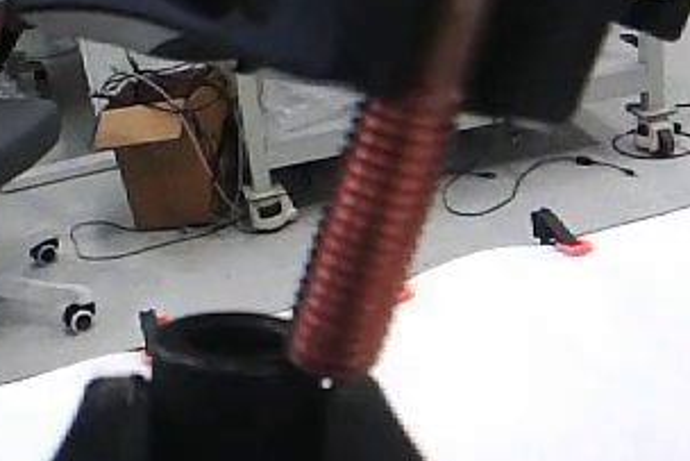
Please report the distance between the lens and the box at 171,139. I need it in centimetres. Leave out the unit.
239
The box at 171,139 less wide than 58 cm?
yes
